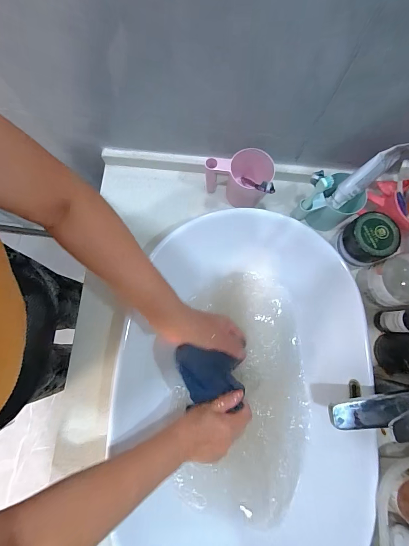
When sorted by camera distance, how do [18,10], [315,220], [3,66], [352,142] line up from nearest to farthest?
[18,10] → [3,66] → [352,142] → [315,220]

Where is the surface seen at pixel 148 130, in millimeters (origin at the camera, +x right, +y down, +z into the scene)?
(-95, -250, 498)

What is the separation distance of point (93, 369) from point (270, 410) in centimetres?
31.1

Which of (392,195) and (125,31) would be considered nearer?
(125,31)

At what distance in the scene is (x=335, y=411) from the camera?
40.8 cm

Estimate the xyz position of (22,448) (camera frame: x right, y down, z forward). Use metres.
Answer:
(-0.655, 0.617, 1.178)

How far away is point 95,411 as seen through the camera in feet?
1.687

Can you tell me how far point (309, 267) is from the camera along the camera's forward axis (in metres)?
0.526

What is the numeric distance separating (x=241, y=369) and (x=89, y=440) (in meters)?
0.274

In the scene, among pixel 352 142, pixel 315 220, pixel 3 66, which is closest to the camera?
pixel 3 66

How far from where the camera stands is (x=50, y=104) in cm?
44.9

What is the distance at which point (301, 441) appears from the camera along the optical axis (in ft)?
1.753

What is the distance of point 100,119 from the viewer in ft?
1.568

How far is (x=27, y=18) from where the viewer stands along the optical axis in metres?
0.321

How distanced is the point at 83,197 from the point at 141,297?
137 mm

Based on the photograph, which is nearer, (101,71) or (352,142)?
(101,71)

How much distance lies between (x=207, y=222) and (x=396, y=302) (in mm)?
329

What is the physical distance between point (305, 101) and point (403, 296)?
32.9 cm

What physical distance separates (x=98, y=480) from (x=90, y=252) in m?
0.259

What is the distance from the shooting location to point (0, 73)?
0.398m

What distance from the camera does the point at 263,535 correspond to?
1.608ft

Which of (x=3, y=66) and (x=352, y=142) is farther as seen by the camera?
(x=352, y=142)

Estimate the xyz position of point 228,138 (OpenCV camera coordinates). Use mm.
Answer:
(43, -238, 497)
